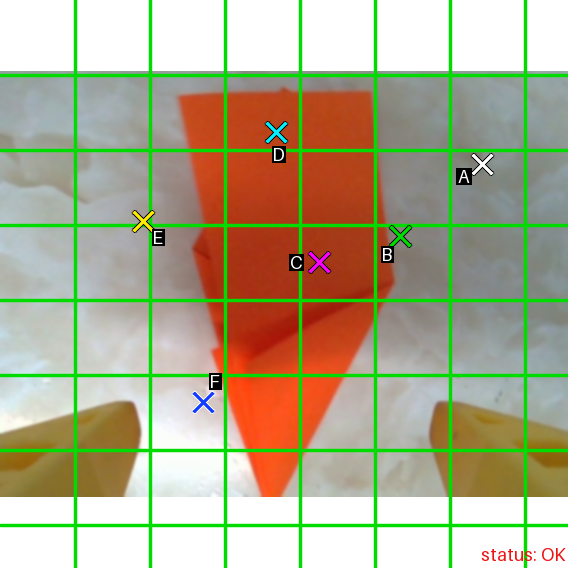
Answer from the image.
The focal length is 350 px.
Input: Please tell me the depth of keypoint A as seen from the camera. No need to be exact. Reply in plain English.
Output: Looks like 0.20 m.
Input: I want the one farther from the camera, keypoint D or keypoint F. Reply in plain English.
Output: The farther one is keypoint F.
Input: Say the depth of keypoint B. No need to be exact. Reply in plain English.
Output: The camera is 0.19 m from keypoint B.
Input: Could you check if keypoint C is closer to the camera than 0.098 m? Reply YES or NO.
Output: NO
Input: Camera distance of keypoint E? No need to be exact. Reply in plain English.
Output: Close to 0.16 m.
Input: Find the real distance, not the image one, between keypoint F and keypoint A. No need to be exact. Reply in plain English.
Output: I get 0.20 m.
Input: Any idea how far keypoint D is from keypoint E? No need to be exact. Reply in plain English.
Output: Best guess: 0.07 m.
